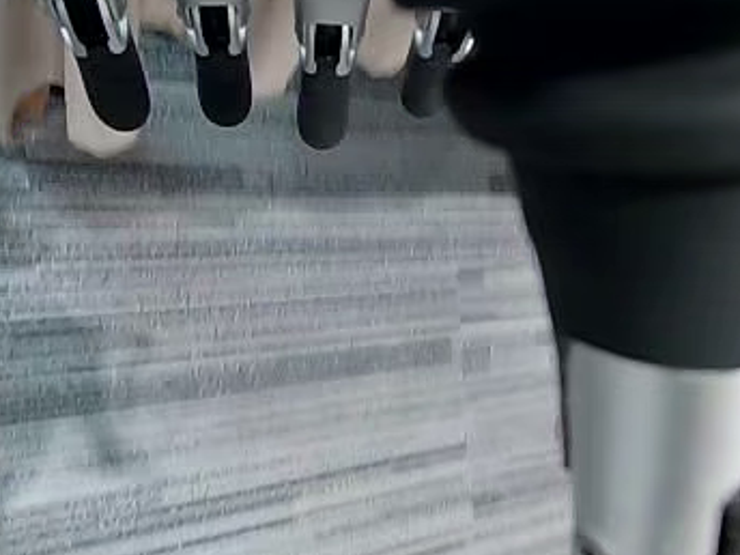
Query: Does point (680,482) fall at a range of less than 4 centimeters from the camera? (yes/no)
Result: no
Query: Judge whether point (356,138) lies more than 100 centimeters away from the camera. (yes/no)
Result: no
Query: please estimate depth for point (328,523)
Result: 73.6 centimeters
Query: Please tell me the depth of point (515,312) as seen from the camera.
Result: 90.4 centimeters
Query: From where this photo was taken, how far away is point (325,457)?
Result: 73.8 centimeters
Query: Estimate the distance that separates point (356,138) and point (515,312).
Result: 32.3 centimeters
